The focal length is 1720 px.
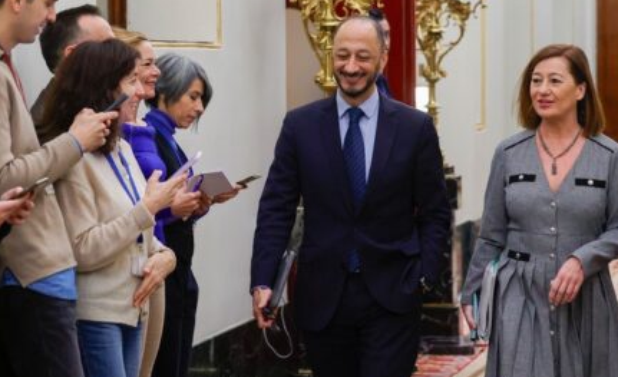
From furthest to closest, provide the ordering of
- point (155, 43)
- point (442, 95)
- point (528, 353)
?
point (442, 95)
point (155, 43)
point (528, 353)

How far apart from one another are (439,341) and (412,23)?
2.14 metres

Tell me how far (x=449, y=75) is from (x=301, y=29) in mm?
3939

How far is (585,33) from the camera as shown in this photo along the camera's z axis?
19909 millimetres

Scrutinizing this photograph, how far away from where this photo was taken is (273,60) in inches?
329

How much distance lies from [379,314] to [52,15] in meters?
1.40

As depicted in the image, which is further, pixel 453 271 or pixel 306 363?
pixel 453 271

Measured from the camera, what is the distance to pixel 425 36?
35.0ft

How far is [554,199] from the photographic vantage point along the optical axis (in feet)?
17.8

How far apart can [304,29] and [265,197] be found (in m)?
2.88

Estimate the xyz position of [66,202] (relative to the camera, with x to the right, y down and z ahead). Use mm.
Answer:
(-713, 42, 5098)

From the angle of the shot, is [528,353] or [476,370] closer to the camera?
[528,353]

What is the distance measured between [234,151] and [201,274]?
662 mm

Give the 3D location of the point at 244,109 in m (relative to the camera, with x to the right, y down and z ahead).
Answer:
(-0.30, -0.36, 7.94)

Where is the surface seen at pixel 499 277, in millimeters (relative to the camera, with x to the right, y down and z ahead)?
(607, 283, 5472)

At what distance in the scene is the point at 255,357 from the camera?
314 inches

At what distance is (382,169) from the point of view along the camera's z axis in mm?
5491

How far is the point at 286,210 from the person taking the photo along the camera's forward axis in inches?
220

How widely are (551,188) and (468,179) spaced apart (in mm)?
7416

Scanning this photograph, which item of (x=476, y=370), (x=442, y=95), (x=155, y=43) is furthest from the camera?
(x=442, y=95)

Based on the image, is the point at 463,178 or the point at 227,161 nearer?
the point at 227,161

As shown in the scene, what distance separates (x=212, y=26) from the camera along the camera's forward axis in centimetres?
757

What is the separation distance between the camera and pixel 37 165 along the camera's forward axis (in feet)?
15.3
